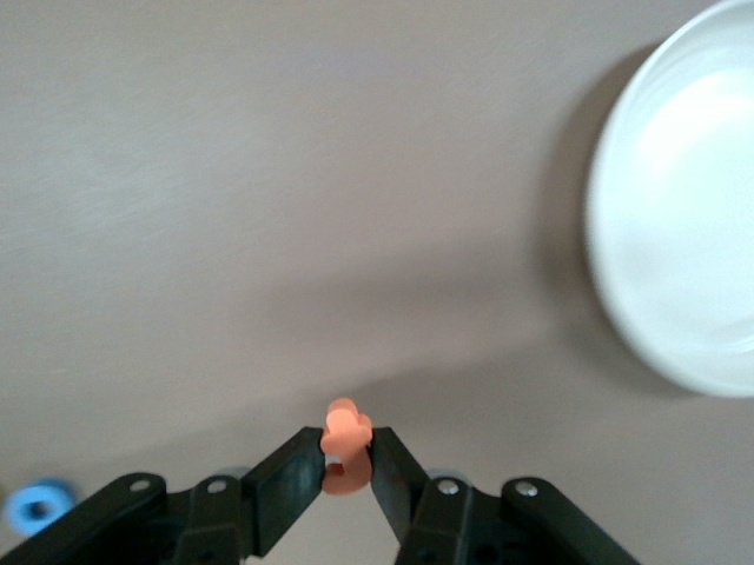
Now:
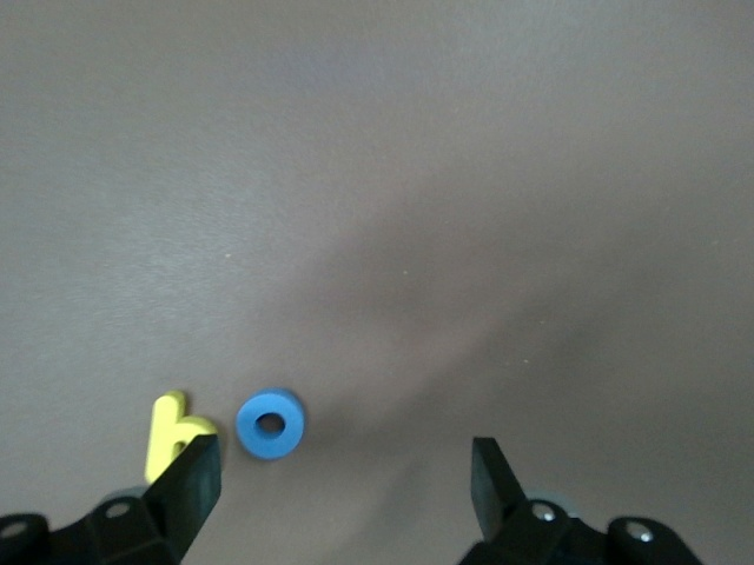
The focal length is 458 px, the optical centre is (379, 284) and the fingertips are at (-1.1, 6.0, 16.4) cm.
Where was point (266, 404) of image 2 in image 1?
[38, 494]
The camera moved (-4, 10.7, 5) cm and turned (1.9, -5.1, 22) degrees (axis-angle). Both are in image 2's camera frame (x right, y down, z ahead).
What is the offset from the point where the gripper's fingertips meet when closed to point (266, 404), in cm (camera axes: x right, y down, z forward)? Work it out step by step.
In image 1: (38, 494)
Lens distortion: small
Corrected for the turn = (38, 494) rotated by (-1.9, 5.1, -22) degrees = (191, 603)
Parallax in y = 603 − 404 = 199 px
Pixels from centre = 603 − 284 = 319 px
Depth = (focal length × move down − pixels from centre × move ahead) / parallax = (458 × 10.7 − 319 × 5) / 199 = (4900.6 − 1595) / 199 = 3305.6 / 199 = 16.6 cm
Right of the camera = (x − centre x) × depth / focal length = (266 − 379) × 16.6 / 458 = -4.1 cm
Down from the camera = (y − centre y) × depth / focal length = (404 − 284) × 16.6 / 458 = 4.3 cm
Offset = (right, down, depth) − fingertips = (-4.1, 4.3, 16.6) − (-1.1, 6.0, 16.4) = (-3.0, -1.7, 0.2) cm
Would the fingertips close on that exact spot? maybe
